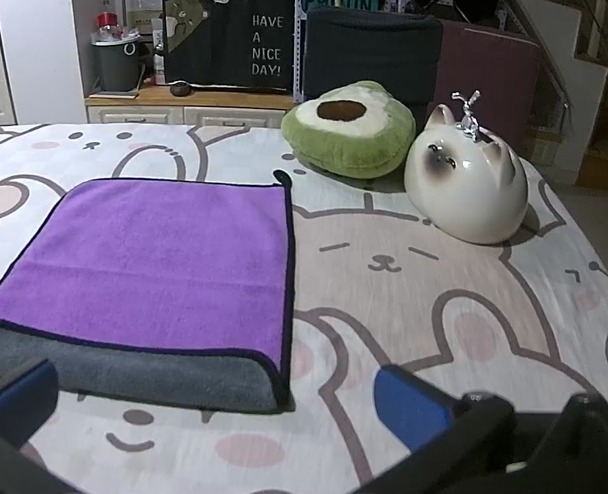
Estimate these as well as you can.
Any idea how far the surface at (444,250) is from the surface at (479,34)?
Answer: 1579 mm
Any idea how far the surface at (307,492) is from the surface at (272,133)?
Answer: 564 mm
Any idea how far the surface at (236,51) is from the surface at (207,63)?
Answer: 154 mm
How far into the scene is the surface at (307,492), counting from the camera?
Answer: 310 mm
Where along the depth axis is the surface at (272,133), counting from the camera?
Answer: 753 mm
